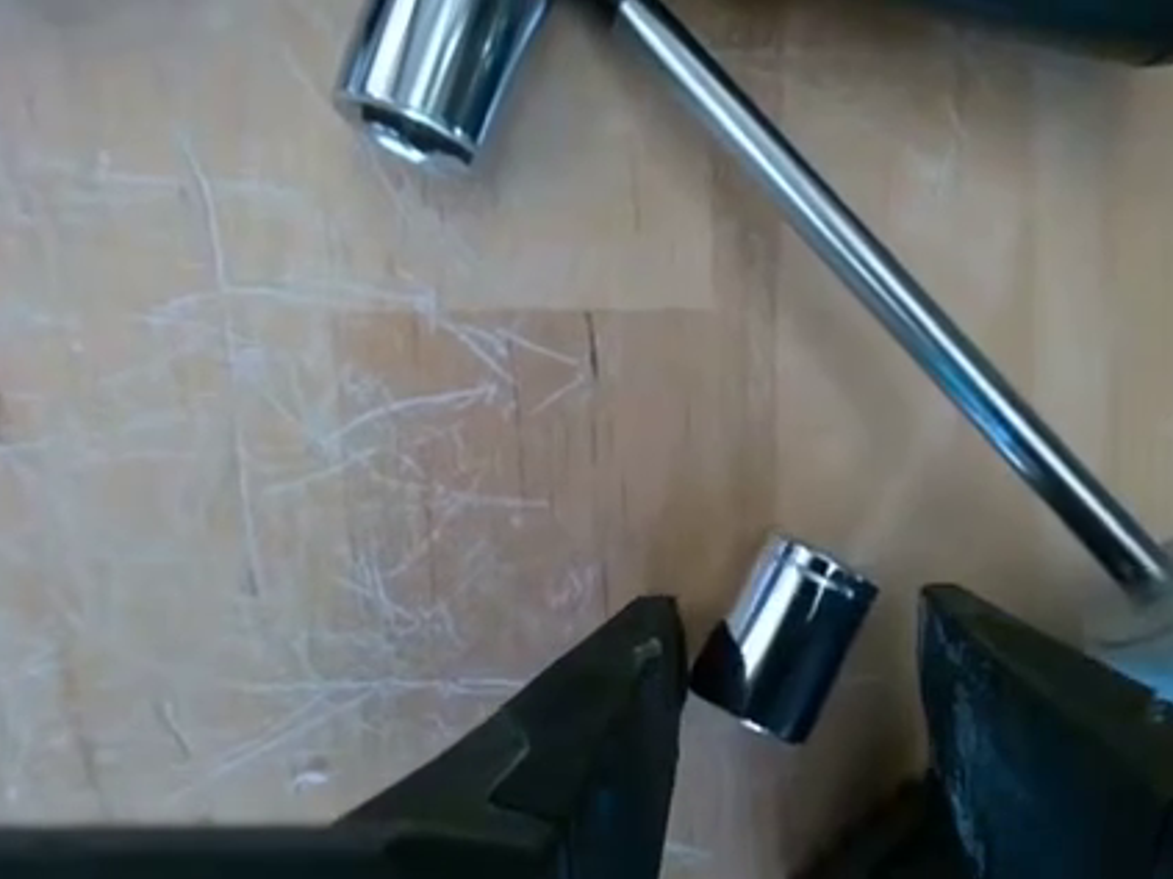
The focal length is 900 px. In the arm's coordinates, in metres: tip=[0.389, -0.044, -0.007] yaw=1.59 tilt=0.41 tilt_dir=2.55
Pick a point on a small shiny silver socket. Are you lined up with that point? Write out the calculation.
Small shiny silver socket: pixel (786, 636)
Spot straight below the gripper: (787, 643)
Offset right in the picture ~ -0.002 m
Offset up in the picture ~ 0.002 m
Picture right, in the arm's axes = (cos(yaw), sin(yaw)) = (cos(1.59), sin(1.59)) = (-0.019, 1.000)
Picture up, in the arm's axes = (-sin(yaw), cos(yaw)) = (-1.000, -0.019)
Move = offset right * picture right + offset up * picture up = -0.002 * (-0.019, 1.000) + 0.002 * (-1.000, -0.019) = (-0.002, -0.002) m
Target = tip + move = (0.389, -0.044) + (-0.002, -0.002) = (0.387, -0.046) m
Distance to move = sqrt((-0.002)**2 + (-0.002)**2) = 0.003 m
Lined up (within 0.02 m)? 0.003 < 0.02, so yes
